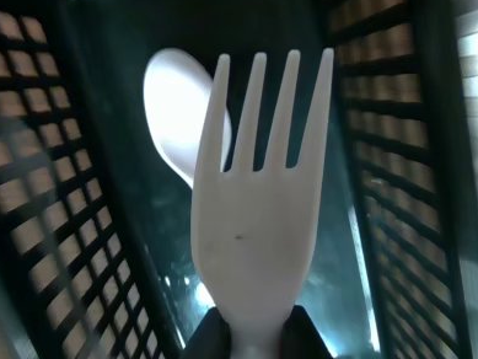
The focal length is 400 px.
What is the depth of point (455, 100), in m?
0.10
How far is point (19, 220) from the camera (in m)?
0.11
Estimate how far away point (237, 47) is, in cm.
16.4
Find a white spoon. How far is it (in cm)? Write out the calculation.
Location: (178, 82)
Edge pixels: (163, 158), (183, 52)
Size in the image = sqrt((183 - 163)**2 + (158 - 52)**2) = 108 px
Actual size ~ 4.5 cm
Distance from the camera = focal length * actual size / size in the image = 400 * 4.5 / 108 = 16.7 cm
